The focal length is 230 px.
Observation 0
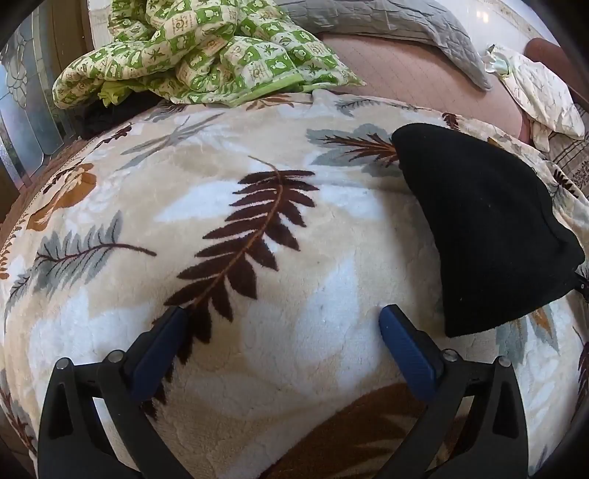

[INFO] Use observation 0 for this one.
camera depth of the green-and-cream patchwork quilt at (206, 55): 279 mm
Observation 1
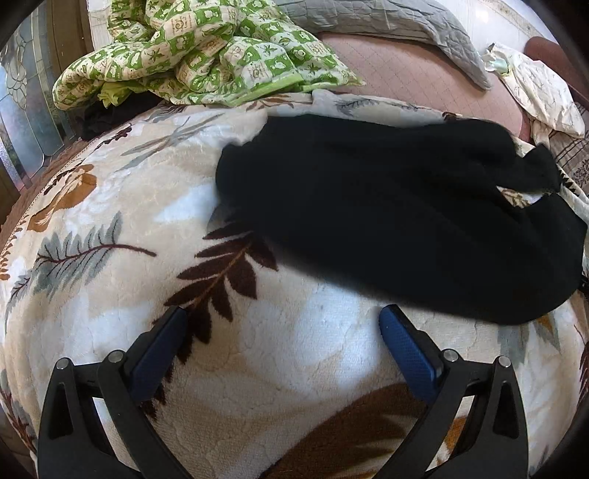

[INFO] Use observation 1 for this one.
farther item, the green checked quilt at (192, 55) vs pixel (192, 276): the green checked quilt at (192, 55)
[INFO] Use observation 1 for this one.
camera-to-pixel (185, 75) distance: 304 mm
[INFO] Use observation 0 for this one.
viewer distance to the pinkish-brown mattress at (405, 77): 362 mm
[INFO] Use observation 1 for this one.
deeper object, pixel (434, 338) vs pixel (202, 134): pixel (202, 134)
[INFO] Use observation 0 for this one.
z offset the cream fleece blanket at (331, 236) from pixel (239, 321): 33 mm
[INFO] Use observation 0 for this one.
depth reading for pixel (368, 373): 86 mm
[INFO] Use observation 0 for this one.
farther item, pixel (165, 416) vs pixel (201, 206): pixel (201, 206)
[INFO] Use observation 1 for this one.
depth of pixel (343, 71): 315 mm
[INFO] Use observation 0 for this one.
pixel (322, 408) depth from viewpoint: 77 mm
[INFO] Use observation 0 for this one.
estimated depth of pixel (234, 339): 100 mm
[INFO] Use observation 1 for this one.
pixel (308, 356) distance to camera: 94 mm
